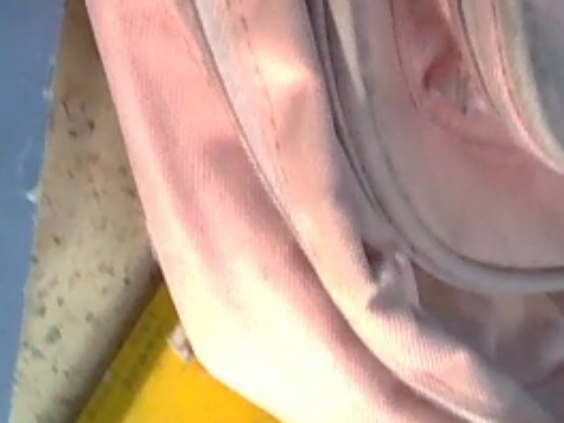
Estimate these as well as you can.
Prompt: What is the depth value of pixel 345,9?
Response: 5.7 inches

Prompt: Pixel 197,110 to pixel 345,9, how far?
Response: 1.3 inches

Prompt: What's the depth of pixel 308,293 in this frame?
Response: 6.4 inches

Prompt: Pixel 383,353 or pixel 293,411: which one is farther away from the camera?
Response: pixel 293,411

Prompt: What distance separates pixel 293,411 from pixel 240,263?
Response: 1.6 inches

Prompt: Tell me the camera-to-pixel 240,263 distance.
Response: 6.4 inches

